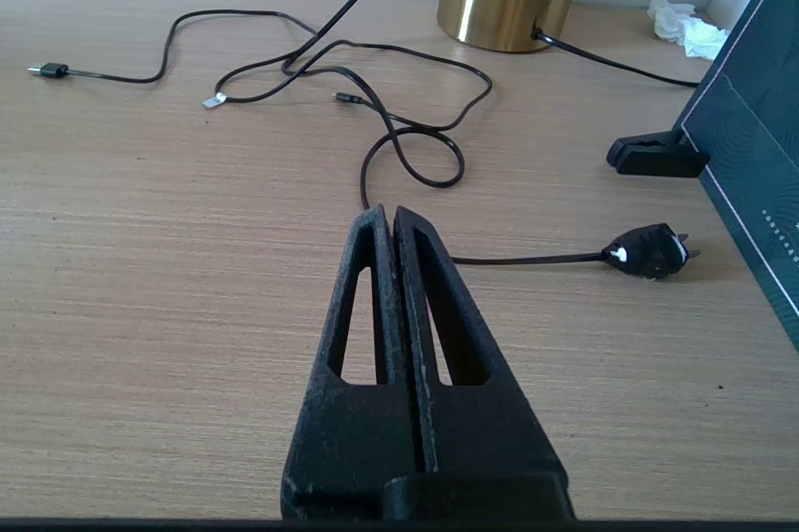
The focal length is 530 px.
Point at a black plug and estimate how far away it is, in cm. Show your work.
Position in the image: (649, 253)
Opposite edges: (618, 268), (686, 234)
Span in the image = sqrt((686 - 618)**2 + (268 - 234)**2) = 76 px
Physical span ~ 4.8 cm
Distance from the camera = focal length * physical span / span in the image = 530 * 4.8 / 76 = 33.5 cm
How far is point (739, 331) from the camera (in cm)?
30.9
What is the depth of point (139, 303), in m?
0.296
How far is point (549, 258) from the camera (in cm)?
33.5
